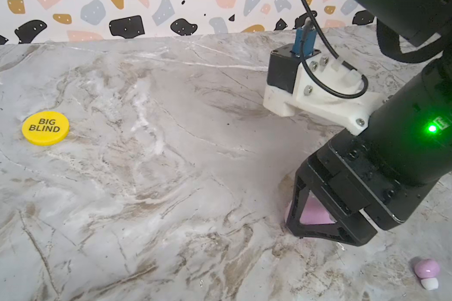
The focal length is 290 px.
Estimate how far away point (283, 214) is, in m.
0.300
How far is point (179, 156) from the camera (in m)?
0.333
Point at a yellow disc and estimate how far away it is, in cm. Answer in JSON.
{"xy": [47, 125], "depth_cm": 33.4}
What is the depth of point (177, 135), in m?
0.354
